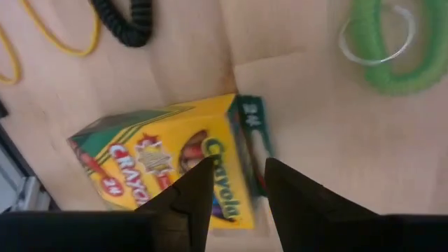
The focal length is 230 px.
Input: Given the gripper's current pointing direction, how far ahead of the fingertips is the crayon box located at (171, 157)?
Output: 0.006 m
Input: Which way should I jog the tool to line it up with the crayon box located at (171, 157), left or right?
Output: left
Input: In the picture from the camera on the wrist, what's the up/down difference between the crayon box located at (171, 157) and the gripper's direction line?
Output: 0.001 m up
